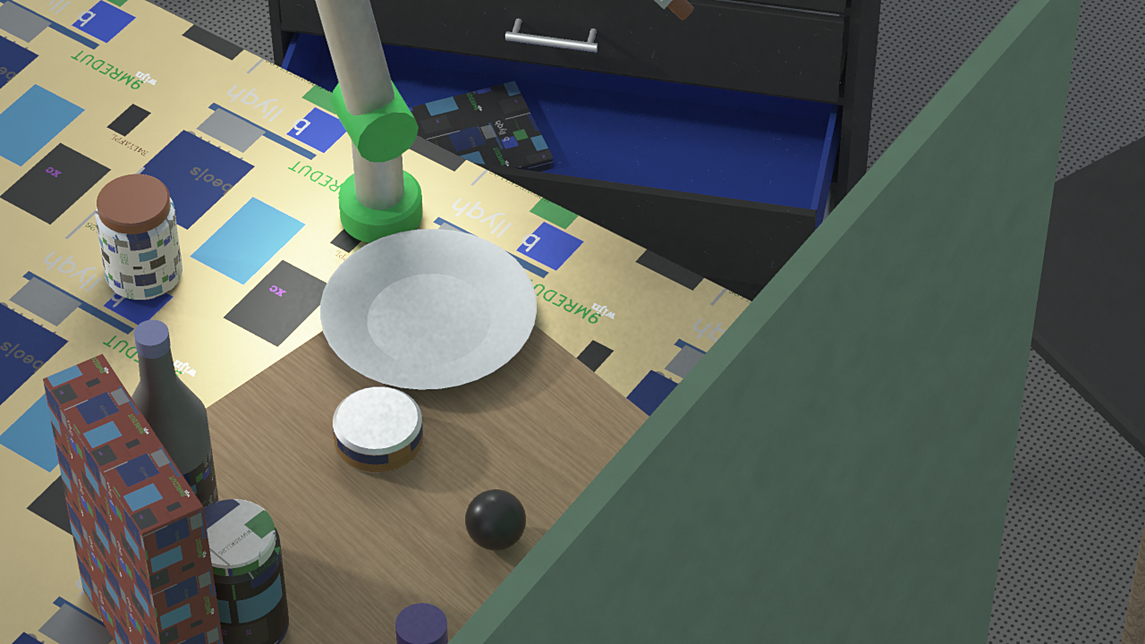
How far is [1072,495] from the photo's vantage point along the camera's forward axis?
430.3 cm

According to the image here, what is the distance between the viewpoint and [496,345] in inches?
126.47

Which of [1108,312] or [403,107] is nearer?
[403,107]

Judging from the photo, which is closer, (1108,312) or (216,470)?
(216,470)

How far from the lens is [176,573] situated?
2754 millimetres

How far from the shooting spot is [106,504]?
2.78 m

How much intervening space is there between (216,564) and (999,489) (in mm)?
799

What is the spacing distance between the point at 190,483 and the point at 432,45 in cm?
135.3

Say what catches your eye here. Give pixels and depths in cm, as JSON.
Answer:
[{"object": "jar", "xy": [247, 572], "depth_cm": 288.2}, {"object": "box", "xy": [131, 514], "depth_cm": 270.8}]

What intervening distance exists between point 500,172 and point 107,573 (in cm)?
128.4

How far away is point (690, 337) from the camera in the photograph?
127.30 inches

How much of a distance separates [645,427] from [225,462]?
2.776 feet

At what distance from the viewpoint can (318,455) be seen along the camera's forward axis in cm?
313.4

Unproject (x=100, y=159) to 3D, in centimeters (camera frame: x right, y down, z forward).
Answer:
(-48.8, -16.8, 340.4)

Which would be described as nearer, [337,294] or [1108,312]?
[337,294]

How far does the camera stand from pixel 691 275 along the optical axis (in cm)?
329.0

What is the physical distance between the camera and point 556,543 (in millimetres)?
2306

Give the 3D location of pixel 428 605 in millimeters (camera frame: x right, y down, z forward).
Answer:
(-129, 254, 2942)
